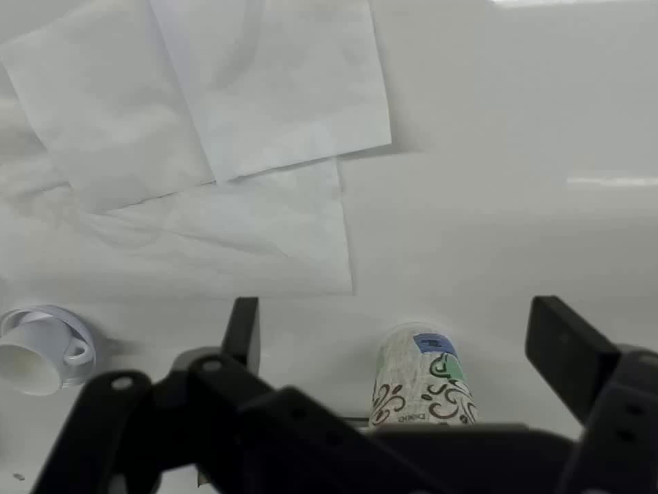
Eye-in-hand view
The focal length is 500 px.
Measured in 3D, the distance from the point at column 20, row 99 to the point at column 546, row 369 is 346 mm.
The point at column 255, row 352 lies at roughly 140 mm from the camera.
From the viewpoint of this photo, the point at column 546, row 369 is 152 mm away.
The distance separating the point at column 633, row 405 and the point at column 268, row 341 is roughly 351 mm.
